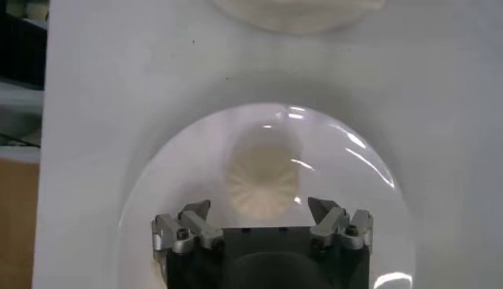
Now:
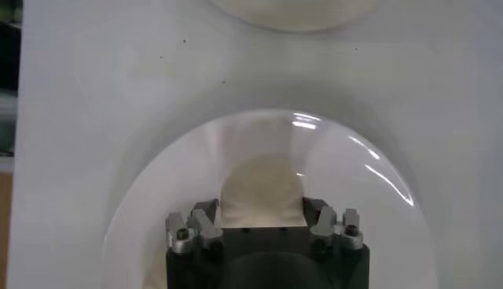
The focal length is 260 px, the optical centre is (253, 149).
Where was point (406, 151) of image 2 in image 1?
[395, 144]
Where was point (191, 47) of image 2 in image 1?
[198, 46]
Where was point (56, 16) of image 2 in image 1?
[77, 16]
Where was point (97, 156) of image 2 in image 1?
[112, 144]
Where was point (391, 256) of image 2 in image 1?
[379, 240]
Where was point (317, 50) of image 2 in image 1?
[314, 50]
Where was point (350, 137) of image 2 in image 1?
[344, 131]
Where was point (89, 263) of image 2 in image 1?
[104, 239]
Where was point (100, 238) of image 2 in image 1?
[114, 217]
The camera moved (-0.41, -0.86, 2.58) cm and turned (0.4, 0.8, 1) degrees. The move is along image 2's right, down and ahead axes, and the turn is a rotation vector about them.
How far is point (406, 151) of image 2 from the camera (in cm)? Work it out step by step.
Match in image 1: (395, 144)
Lens distortion: small
Corrected for the turn = (395, 144) rotated by (-0.4, -0.8, -1) degrees = (390, 143)
Parallax in x = 390 - 406 = -16 px
Pixels from centre = 390 - 253 = 137 px
Depth = (focal length * move right - pixels from centre * move ahead) / parallax = (260 * (-0.41) - 137 * 2.58) / (-16) = (-106.6 - 353.46) / (-16) = -460.06 / (-16) = 28.8 cm
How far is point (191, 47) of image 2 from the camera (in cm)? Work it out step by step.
Match in image 1: (198, 46)
Lens distortion: small
Corrected for the turn = (198, 46) rotated by (-0.4, -0.8, -1) degrees = (193, 49)
Parallax in x = 193 - 191 = 2 px, too small to triangulate
Depth ≈ 27.6 cm
